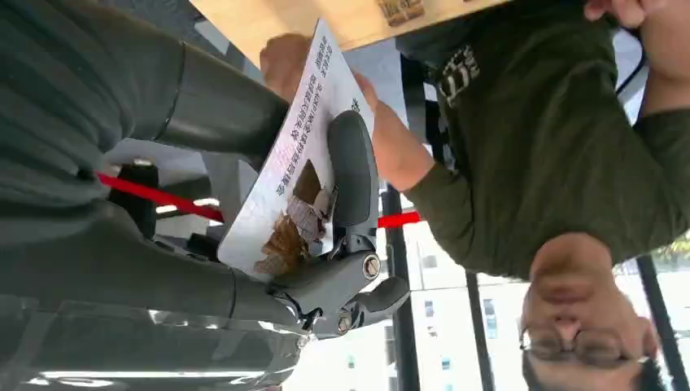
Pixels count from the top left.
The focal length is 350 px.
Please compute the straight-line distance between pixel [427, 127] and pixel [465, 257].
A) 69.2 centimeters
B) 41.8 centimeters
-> B)
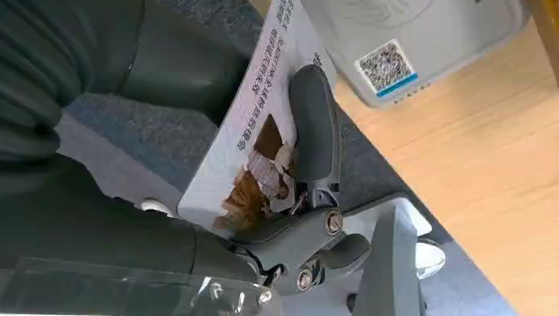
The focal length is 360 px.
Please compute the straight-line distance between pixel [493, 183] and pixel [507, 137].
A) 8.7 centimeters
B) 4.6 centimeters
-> B)
